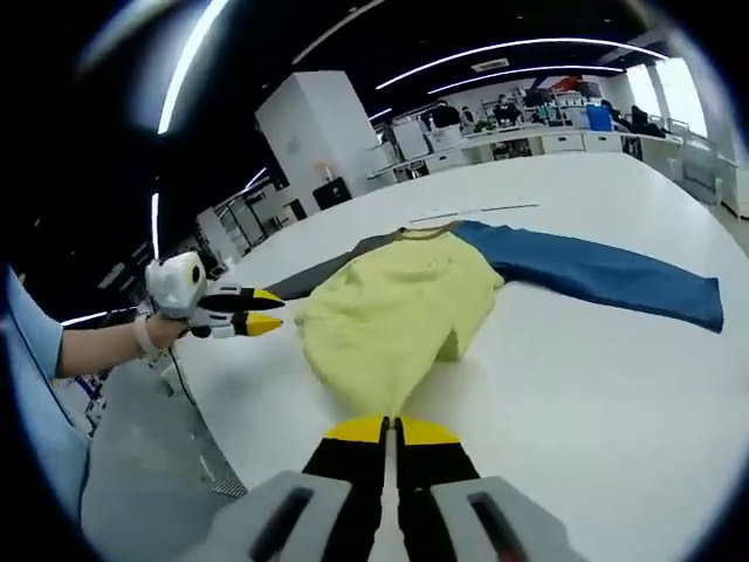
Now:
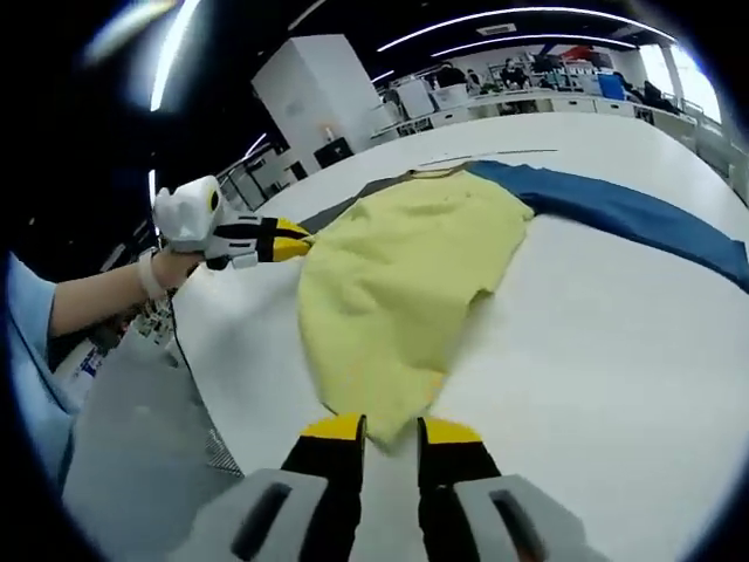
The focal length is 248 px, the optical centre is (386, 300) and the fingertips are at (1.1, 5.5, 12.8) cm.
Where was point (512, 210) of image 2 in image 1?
[485, 278]
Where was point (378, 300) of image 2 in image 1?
[364, 367]
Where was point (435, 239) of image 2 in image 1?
[417, 308]
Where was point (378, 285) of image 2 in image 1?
[366, 356]
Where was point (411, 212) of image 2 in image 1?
[398, 278]
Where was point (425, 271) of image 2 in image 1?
[404, 341]
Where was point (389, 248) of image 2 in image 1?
[377, 317]
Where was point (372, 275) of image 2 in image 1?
[361, 345]
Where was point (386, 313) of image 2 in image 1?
[372, 375]
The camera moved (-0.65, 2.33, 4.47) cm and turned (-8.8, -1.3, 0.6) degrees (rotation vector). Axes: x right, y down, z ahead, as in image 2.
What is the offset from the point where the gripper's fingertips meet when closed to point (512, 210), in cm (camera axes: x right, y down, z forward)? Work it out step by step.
Match in image 1: (485, 278)
Lens distortion: too large to triangulate
Depth by eye ~ 20.8 cm
Right of the camera ~ 12.2 cm
Down from the camera ~ -8.9 cm
Offset = (right, down, depth) - fingertips = (12.2, -8.9, 20.8) - (1.1, 5.5, 12.8) = (11.1, -14.4, 8.0) cm
Would the fingertips close on that exact spot? no
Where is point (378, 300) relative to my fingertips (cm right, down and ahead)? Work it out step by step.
Match in image 1: (364, 367)
Lens distortion: too large to triangulate
Depth by eye ~ 17.9 cm
Right of the camera = (x - centre x) * depth / focal length = (378 - 386) * 17.9 / 248 = -0.6 cm
Down from the camera = (y - centre y) * depth / focal length = (300 - 300) * 17.9 / 248 = 0.0 cm
Offset = (right, down, depth) - fingertips = (-0.6, 0.0, 17.9) - (1.1, 5.5, 12.8) = (-1.7, -5.5, 5.1) cm
Would the fingertips close on that exact spot? no
